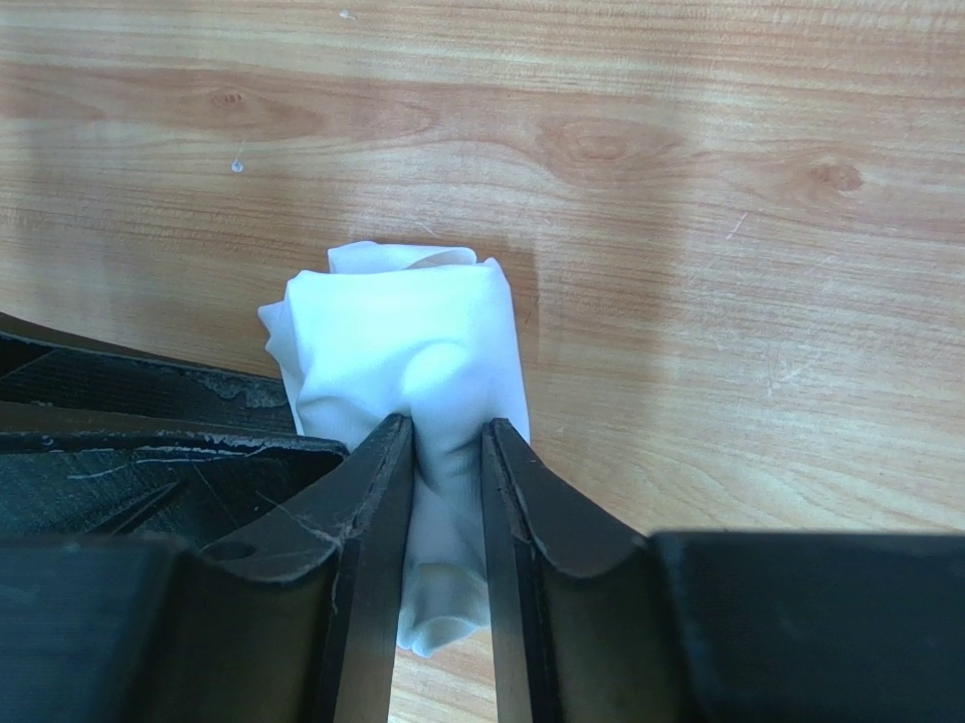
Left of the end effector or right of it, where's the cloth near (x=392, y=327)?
Left.

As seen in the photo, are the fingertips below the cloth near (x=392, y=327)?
Yes.

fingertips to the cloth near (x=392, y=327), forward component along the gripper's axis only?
0.3 inches.

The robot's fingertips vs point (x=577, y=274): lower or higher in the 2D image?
Lower.

